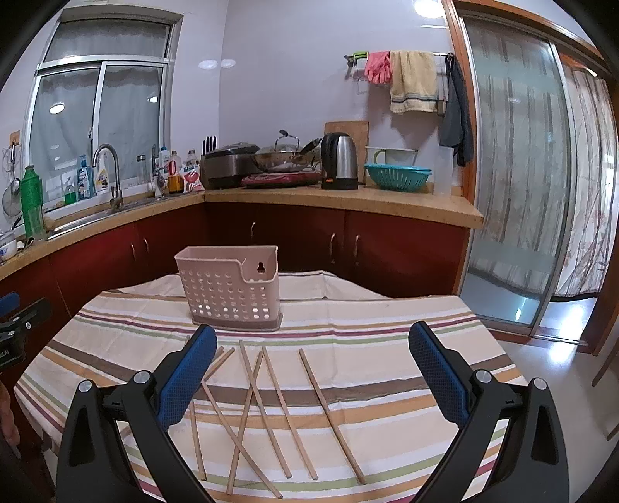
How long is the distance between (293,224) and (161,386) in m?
0.782

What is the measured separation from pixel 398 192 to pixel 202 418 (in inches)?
36.87

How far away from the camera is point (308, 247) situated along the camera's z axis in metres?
0.828

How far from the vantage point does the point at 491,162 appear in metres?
0.987

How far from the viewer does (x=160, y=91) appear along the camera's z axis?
1153 millimetres

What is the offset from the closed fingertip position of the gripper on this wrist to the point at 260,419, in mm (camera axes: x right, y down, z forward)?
(-66, 165, 118)

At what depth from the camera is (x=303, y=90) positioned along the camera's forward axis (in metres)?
1.157

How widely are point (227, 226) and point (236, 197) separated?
0.161 meters

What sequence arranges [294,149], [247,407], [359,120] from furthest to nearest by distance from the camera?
[359,120] → [294,149] → [247,407]

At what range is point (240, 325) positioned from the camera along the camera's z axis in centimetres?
41.3

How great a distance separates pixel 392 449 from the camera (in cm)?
19.9

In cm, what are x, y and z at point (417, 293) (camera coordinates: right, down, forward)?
(33.1, 10.1, 68.8)

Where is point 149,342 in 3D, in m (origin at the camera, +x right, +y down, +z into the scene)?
(-0.310, 0.156, 0.359)

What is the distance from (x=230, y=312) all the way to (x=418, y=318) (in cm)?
36.6

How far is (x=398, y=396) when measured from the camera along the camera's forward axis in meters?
0.273

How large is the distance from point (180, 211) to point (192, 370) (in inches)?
40.74

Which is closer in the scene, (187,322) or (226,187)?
(187,322)

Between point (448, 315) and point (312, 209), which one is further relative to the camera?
point (312, 209)

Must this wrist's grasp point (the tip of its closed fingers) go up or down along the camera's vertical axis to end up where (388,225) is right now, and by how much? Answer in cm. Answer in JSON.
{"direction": "up", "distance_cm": 14.0}

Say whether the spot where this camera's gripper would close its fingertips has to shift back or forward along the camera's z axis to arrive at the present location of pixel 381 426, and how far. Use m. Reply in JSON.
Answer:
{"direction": "forward", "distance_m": 0.104}

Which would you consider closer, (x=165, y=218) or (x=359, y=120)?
(x=165, y=218)

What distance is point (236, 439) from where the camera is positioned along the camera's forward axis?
21.2 centimetres

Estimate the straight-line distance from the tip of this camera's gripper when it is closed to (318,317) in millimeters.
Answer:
331

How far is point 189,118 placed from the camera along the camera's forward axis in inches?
51.85

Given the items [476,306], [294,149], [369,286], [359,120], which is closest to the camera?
[369,286]

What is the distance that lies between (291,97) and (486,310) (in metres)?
1.887

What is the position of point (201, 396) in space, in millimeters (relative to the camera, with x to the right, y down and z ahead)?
(-156, 192, 270)
